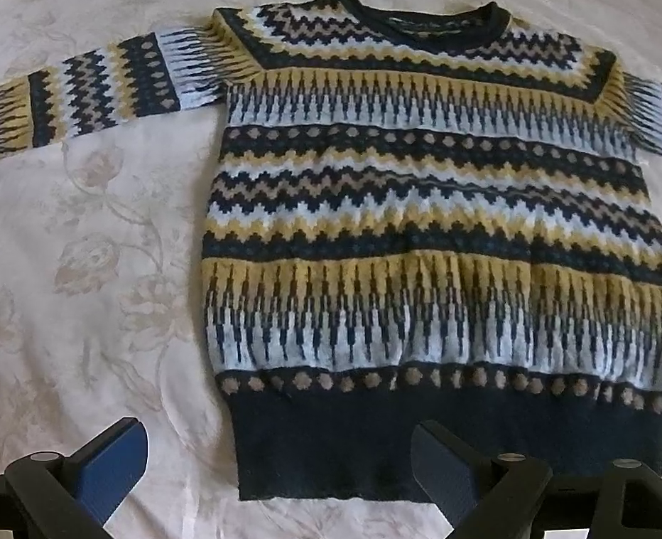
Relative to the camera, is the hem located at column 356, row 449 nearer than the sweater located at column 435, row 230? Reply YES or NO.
YES
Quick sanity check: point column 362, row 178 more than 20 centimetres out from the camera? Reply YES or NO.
YES
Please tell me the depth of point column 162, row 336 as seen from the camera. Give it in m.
0.344 metres
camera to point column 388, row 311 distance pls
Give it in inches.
13.5 inches
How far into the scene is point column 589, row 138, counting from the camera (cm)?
44.7 centimetres
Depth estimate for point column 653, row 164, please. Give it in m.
0.450 metres
